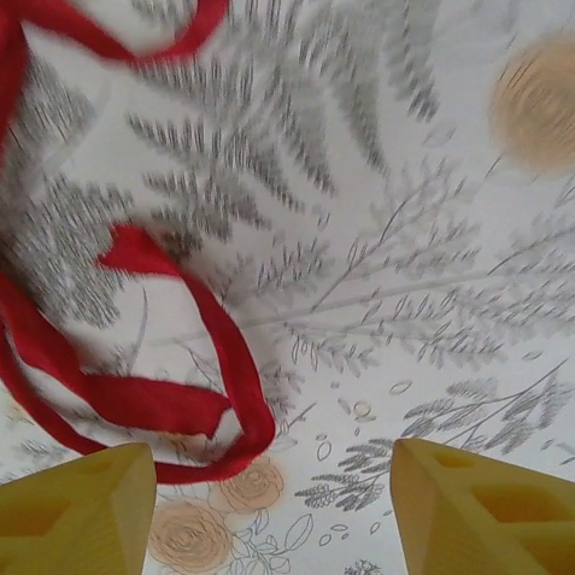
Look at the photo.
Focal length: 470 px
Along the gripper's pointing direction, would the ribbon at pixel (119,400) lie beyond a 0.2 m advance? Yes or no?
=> no
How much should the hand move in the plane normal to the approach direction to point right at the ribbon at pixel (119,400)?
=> 0.059 m to the left and 0.049 m down
